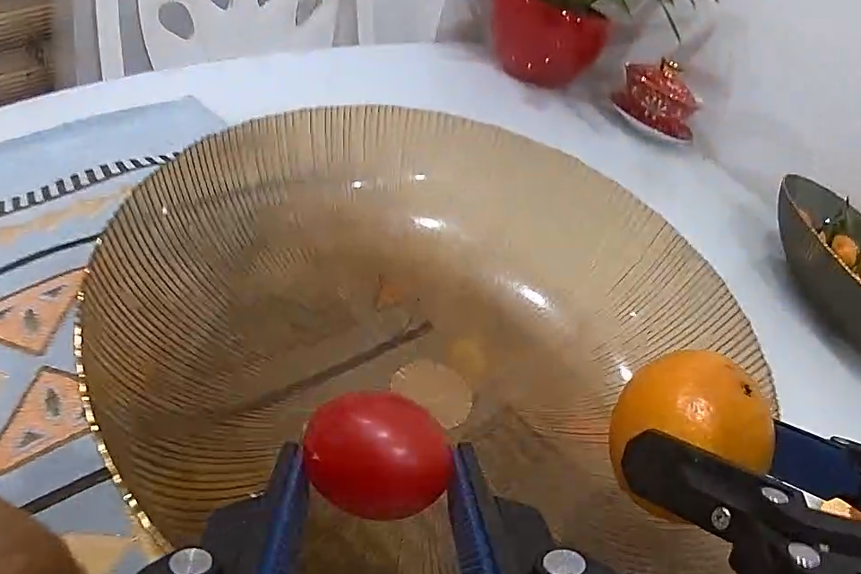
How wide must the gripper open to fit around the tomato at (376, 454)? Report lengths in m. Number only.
0.03
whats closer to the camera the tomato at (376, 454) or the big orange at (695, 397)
tomato
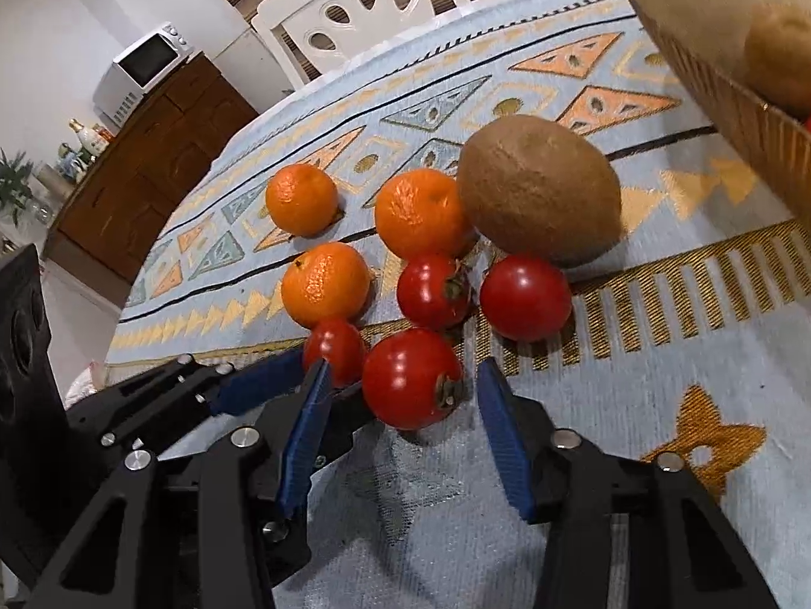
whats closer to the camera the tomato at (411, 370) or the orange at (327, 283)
tomato
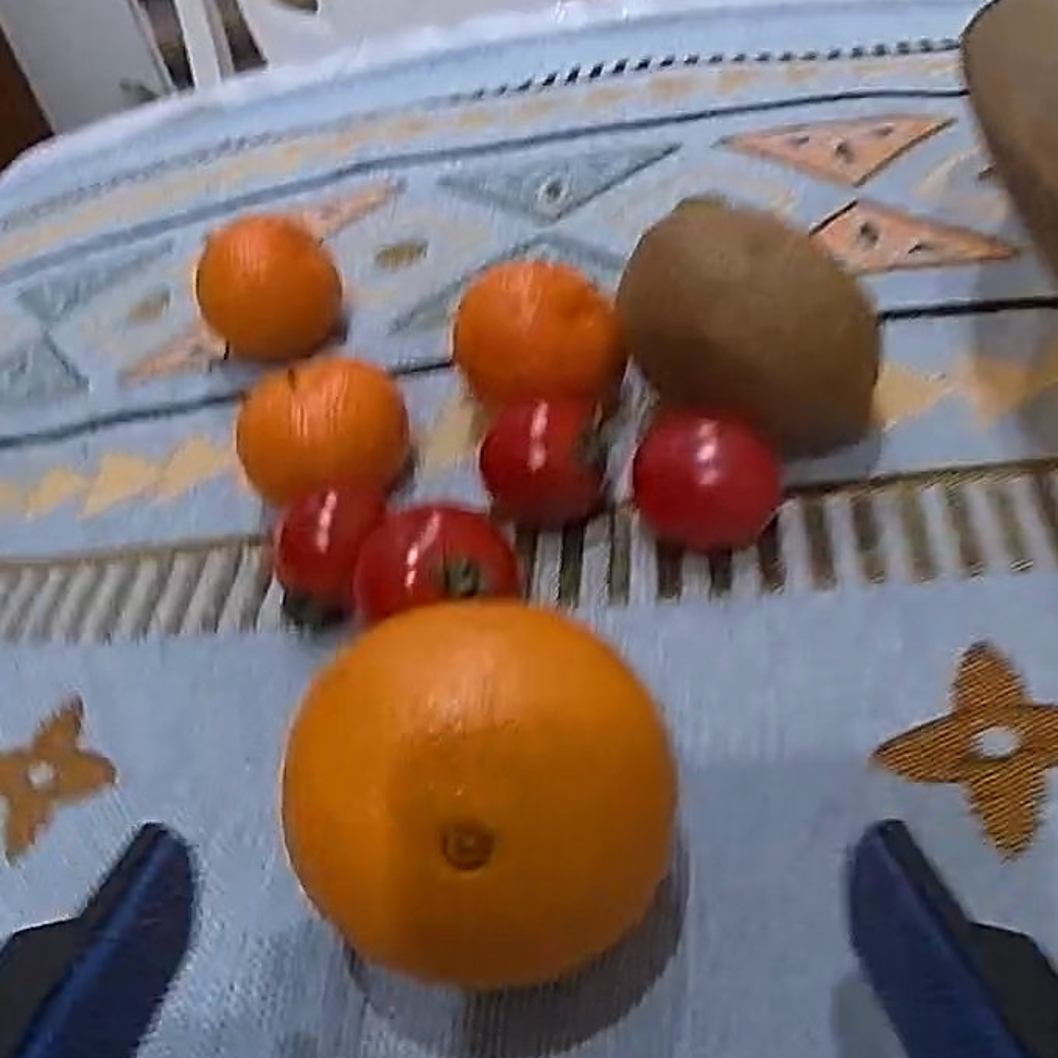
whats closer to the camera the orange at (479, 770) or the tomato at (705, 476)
orange
